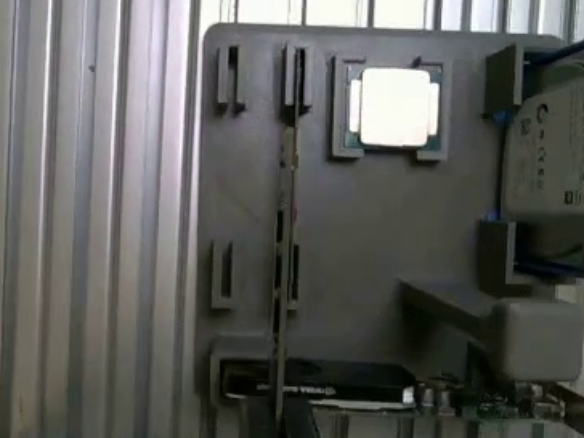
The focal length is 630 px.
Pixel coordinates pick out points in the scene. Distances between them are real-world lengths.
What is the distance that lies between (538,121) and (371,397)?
0.164m

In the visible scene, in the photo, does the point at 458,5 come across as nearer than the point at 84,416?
No

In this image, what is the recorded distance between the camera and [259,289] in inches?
14.24

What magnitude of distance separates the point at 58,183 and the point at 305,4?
0.580 ft

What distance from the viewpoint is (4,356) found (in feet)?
1.152

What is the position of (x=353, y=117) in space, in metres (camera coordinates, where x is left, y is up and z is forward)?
(-0.033, 0.056, 0.355)

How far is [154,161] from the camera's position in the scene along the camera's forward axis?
363 millimetres

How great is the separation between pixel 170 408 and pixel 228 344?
5.6cm

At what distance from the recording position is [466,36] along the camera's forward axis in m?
0.375

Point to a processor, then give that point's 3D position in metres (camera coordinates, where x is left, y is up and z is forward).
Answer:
(398, 108), at (-0.058, 0.061, 0.356)

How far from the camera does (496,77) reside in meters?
0.362

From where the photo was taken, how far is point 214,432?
1.210 ft

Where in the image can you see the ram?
(281, 308)

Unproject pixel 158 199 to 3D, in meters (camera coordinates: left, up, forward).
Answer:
(0.078, 0.011, 0.363)

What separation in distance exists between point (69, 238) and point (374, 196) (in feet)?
0.582

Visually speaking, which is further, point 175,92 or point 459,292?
point 175,92

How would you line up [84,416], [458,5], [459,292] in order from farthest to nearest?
[458,5]
[84,416]
[459,292]

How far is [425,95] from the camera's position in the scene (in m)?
0.358

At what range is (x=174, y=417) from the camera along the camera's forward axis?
1.199ft
